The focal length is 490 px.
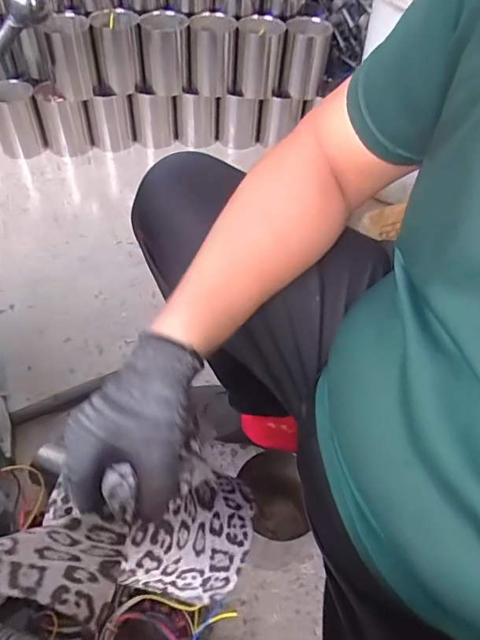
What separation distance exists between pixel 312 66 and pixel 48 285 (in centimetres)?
86.9

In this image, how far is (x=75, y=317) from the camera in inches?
39.98

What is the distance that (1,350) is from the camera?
37.31 inches

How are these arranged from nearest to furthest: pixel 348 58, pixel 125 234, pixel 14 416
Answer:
pixel 14 416 < pixel 125 234 < pixel 348 58

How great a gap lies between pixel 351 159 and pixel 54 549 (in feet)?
1.195

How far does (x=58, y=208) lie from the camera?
125.7 cm

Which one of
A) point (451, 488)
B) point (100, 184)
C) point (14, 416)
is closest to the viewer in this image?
point (451, 488)

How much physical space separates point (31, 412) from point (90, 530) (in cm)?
56.2

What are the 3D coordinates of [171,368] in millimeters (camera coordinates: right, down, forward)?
(-54, 38, 382)

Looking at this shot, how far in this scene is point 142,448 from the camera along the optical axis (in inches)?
14.35

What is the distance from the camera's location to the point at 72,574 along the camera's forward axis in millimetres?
288

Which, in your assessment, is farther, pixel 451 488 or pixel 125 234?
pixel 125 234

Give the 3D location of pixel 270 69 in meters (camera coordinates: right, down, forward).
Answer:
(0.079, -0.656, 1.284)

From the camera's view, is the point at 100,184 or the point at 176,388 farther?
the point at 100,184

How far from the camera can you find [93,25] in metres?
1.188

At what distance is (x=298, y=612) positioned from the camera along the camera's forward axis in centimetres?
70.9

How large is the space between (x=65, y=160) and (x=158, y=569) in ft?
4.052

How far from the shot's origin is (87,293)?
41.73 inches

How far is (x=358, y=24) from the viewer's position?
139.6 centimetres

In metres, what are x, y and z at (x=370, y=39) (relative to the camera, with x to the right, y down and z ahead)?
(0.295, -0.636, 1.111)

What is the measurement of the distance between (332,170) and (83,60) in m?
1.049

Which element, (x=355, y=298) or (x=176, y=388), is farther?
(x=355, y=298)

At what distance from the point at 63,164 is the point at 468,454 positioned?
1.357m
